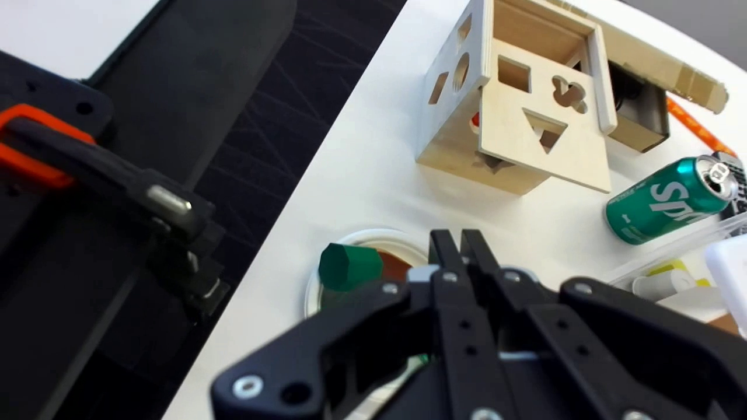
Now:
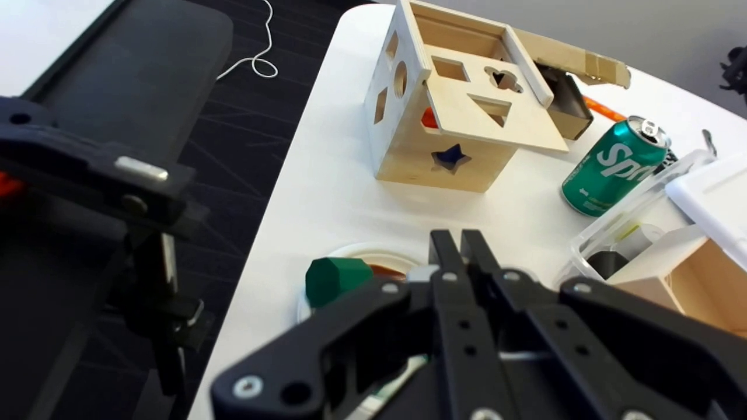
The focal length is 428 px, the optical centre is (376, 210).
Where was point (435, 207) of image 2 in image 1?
[467, 202]
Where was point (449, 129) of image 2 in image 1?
[487, 149]
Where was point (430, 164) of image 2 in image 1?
[473, 159]
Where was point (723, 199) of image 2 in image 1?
out of view
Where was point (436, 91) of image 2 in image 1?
[489, 101]
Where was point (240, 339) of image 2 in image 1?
[254, 295]
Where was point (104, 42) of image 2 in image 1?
[171, 19]
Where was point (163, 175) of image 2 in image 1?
[186, 208]
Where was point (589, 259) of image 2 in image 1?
hidden
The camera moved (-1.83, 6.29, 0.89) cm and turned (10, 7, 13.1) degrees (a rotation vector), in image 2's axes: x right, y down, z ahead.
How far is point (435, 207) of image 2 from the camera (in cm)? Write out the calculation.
Match in image 1: (467, 202)
Lens distortion: small
Corrected for the turn = (467, 202) rotated by (-10, -7, -13.1) degrees = (419, 262)
Shift in y = 262 - 207 = 55 px
Pixels from centre = 262 - 210 = 52 px
Depth = (focal length * move down - pixels from centre * move ahead) / shift = (428 * 6.29 - 52 * 0.89) / 55 = (2692.12 - 46.28) / 55 = 2645.84 / 55 = 48.1 cm
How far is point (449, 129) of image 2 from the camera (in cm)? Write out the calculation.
Match in image 1: (487, 149)
Lens distortion: small
Corrected for the turn = (487, 149) rotated by (-10, -7, -13.1) degrees = (424, 207)
Shift in y = 207 - 129 = 78 px
Pixels from centre = 207 - 210 = -3 px
Depth = (focal length * move down - pixels from centre * move ahead) / shift = (428 * 6.29 - (-3) * 0.89) / 78 = (2692.12 - (-2.67)) / 78 = 2694.79 / 78 = 34.5 cm
